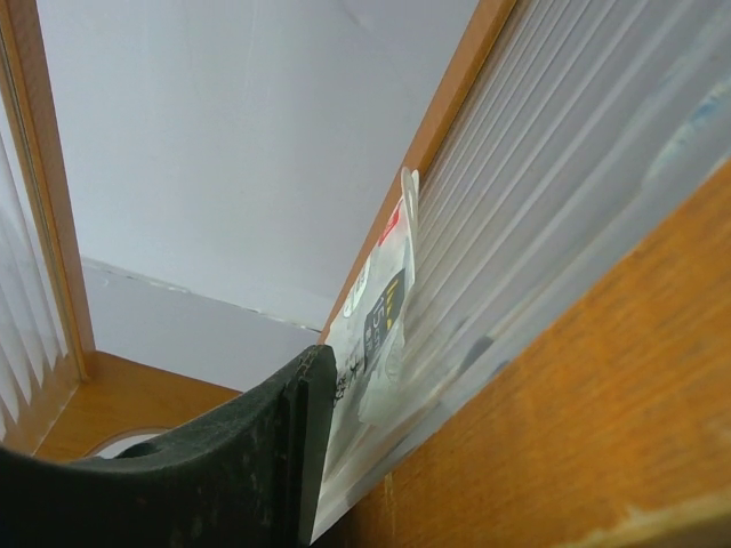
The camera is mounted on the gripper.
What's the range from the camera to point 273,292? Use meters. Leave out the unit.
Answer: 0.437
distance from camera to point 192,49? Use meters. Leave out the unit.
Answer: 0.238
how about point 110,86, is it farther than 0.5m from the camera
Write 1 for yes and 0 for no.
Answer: 0
